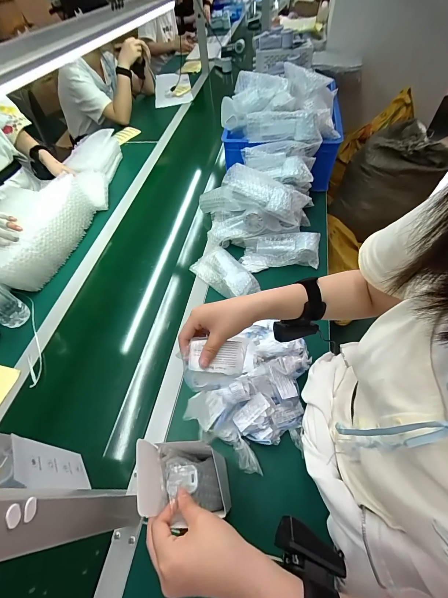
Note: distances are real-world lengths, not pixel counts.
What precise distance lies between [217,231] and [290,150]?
281 millimetres

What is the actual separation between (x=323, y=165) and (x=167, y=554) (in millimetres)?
886

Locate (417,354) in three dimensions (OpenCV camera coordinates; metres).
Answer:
(0.159, 0.046, 0.226)

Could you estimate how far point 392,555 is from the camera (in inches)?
12.07

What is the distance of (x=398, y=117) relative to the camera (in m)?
1.43

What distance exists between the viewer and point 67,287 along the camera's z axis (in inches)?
31.33

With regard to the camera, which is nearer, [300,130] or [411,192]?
[300,130]

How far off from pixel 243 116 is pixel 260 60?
711 mm

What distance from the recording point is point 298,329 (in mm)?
420

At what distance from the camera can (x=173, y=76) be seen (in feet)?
5.32

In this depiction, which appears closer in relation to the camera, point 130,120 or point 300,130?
point 300,130

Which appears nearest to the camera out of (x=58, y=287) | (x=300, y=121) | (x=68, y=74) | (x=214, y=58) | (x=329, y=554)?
(x=329, y=554)

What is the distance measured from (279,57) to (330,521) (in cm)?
169.8

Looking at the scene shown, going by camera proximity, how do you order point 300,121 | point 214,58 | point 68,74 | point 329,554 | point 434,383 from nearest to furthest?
point 434,383, point 329,554, point 300,121, point 68,74, point 214,58

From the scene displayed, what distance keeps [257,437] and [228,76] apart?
185.5 centimetres

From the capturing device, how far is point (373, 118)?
5.044 feet

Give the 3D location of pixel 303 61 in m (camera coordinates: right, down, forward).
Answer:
(0.357, -1.062, 1.226)

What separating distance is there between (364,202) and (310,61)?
69.6cm

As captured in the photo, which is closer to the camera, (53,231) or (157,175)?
(53,231)

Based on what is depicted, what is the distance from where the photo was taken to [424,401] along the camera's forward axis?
0.708 ft

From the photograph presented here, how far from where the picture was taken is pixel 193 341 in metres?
0.36

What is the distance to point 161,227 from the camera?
185.8 cm

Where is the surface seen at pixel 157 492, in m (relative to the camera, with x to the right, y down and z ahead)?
(-0.072, 0.211, 0.299)
